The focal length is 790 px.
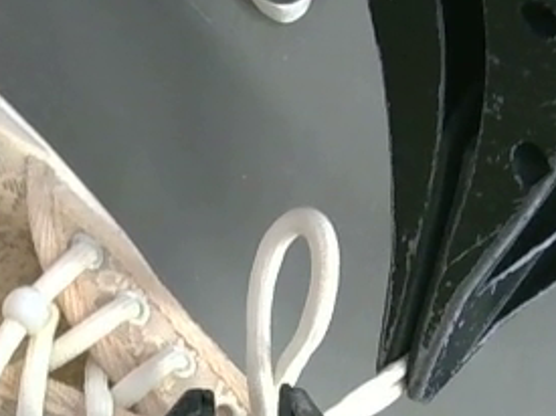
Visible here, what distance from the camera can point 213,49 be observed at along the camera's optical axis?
0.292 m

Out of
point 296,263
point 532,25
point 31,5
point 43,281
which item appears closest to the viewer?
point 532,25

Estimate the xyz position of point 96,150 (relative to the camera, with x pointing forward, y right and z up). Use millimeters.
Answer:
(245, -56, 17)

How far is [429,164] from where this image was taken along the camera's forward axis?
0.171 m

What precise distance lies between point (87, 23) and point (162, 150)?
46 mm

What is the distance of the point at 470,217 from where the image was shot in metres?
0.170

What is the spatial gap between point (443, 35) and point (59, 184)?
89 millimetres

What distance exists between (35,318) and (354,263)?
0.187 meters

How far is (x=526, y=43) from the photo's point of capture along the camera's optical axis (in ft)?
0.440

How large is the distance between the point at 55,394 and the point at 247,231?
0.136m

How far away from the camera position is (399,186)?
18.2 cm

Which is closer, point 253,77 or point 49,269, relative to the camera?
point 49,269

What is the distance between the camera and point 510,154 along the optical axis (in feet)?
0.504

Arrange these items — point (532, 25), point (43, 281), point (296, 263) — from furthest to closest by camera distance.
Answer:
1. point (296, 263)
2. point (43, 281)
3. point (532, 25)

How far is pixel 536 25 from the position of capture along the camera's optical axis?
0.131m

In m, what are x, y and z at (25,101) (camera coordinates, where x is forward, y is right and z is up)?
(0.231, -0.074, 0.031)

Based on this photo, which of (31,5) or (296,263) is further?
(296,263)

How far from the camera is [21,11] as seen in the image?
0.779 ft

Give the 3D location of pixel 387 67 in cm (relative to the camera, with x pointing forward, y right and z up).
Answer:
(16.6, 2.2, 2.8)

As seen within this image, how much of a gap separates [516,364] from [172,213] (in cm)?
21.9

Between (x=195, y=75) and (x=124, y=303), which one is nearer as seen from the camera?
(x=124, y=303)

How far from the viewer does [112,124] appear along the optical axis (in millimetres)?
252

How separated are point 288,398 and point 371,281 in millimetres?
195
